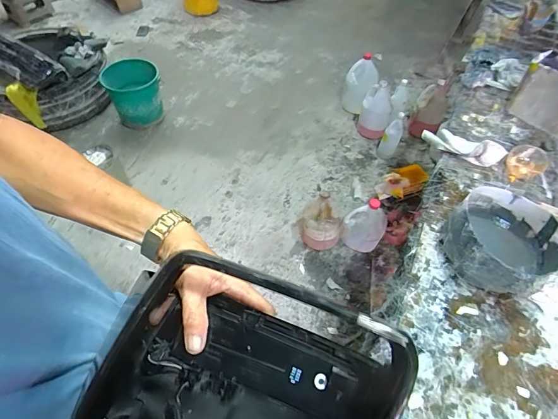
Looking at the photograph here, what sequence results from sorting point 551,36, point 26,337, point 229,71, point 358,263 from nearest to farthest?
point 26,337
point 551,36
point 358,263
point 229,71

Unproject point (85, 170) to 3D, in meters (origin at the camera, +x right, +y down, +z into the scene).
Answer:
(-0.196, -0.040, 0.373)

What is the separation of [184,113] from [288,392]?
1.893m

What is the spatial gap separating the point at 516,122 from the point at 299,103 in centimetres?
126.7

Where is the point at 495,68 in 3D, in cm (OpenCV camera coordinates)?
(57.2, -37.2, 97.1)

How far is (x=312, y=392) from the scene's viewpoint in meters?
0.288

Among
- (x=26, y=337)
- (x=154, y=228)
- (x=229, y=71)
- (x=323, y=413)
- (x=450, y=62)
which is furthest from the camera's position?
(x=229, y=71)

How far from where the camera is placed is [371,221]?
1.414 m

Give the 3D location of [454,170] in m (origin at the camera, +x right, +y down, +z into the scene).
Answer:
(0.381, -0.086, 0.799)

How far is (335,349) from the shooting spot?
0.981ft

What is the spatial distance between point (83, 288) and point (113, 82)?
162.2 cm

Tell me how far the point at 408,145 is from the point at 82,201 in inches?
67.80

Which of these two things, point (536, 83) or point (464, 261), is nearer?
point (464, 261)

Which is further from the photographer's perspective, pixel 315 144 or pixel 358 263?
pixel 315 144

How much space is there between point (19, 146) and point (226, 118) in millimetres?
1673

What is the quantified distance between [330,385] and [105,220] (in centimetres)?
26.6

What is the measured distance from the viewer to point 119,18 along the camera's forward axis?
2.472 metres

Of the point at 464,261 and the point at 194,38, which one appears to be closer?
the point at 464,261

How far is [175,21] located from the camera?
2.456 meters

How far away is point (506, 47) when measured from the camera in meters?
1.127

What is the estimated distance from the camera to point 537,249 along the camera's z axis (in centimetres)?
66.6

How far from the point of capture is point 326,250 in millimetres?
1505

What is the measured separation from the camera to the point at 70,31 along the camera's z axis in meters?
1.947
